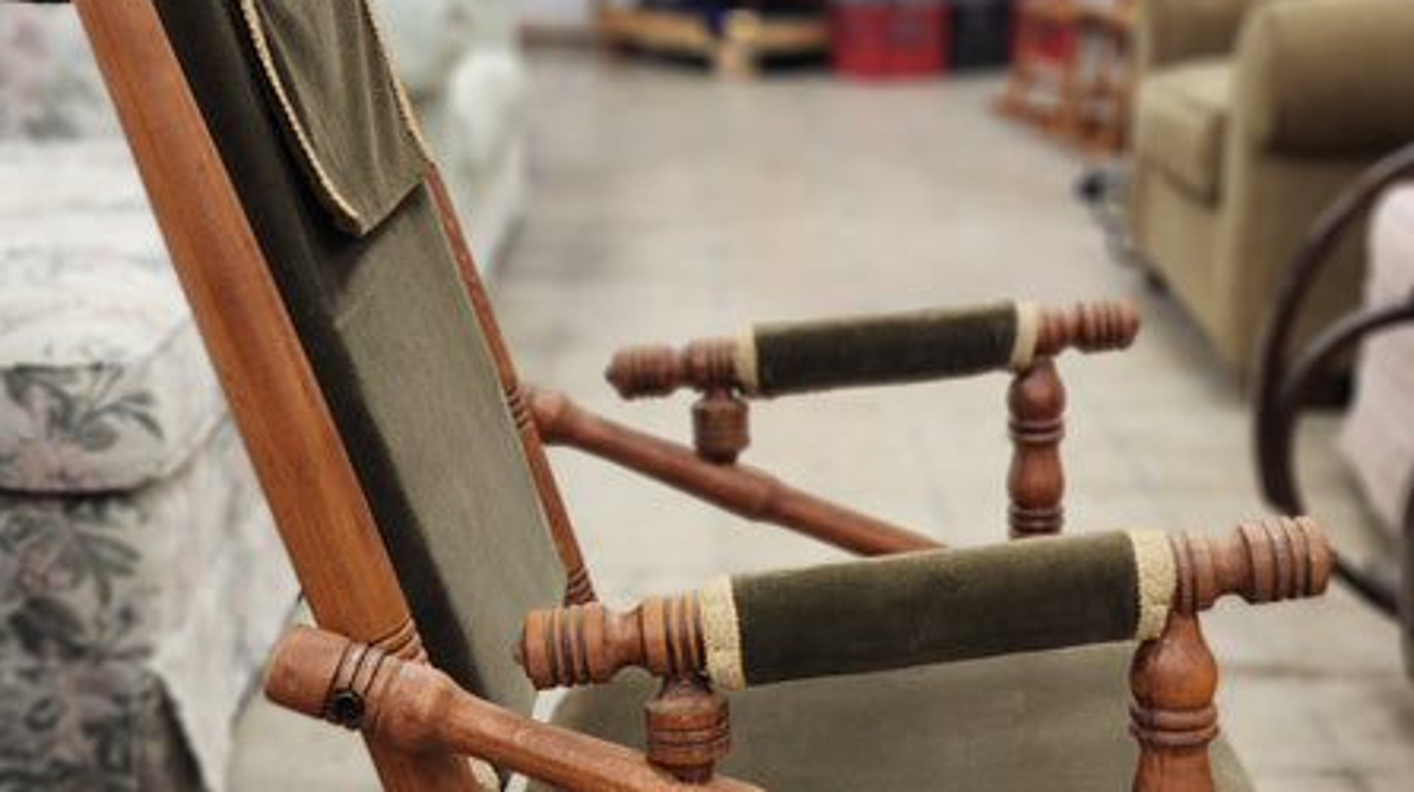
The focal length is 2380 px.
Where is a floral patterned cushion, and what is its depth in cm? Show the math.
Location: (74, 321)
Edge pixels: (30, 147), (118, 492)
Apparent span = √((118 − 30)² + (492 − 147)²) = 356 px
Physical span ≈ 28.0 cm
Depth = focal length × physical span ÷ apparent span = 2380 × 28.0 ÷ 356 = 187.2 cm
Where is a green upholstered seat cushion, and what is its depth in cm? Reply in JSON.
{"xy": [901, 787], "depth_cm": 122.9}
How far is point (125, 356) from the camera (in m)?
1.80
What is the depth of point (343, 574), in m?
1.06
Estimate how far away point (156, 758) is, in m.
1.87
